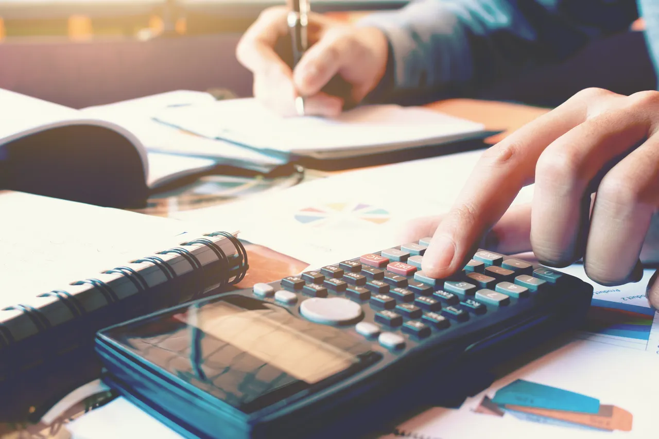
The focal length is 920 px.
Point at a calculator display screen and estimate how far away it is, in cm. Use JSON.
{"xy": [244, 351], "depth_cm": 24.4}
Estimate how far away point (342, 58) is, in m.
0.515
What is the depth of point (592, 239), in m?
0.281
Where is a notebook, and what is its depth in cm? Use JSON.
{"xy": [321, 129], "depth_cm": 47.0}
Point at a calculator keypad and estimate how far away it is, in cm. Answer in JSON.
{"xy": [414, 291], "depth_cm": 27.1}
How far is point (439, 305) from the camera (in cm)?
26.4
